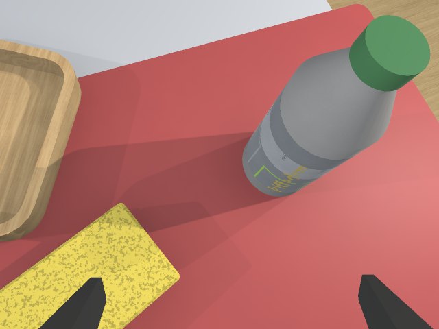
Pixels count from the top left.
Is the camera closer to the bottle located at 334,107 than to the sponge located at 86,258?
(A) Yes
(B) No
A
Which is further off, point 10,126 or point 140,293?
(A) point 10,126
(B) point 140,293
A
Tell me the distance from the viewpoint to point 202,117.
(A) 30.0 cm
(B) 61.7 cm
A
